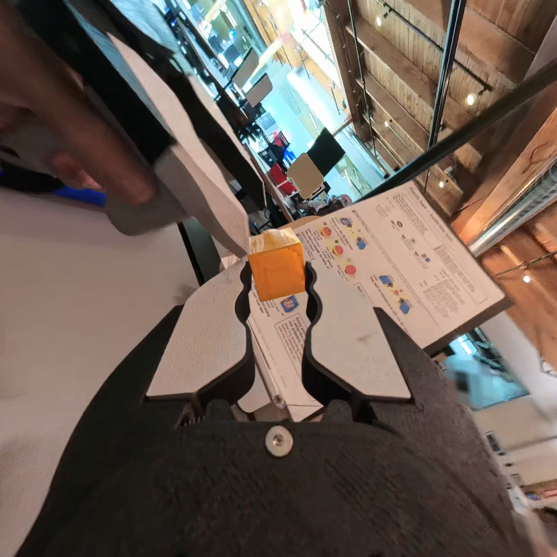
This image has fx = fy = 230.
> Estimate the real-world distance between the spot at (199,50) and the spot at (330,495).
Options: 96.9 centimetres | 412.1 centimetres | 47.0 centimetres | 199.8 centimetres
412.1 centimetres
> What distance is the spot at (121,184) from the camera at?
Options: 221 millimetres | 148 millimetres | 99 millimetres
99 millimetres
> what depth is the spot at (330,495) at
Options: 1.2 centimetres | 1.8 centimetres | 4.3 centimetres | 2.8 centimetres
4.3 centimetres
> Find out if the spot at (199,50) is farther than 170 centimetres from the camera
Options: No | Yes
Yes
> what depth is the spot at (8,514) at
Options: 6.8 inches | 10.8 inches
6.8 inches
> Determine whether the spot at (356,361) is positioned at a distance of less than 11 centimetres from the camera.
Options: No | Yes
Yes
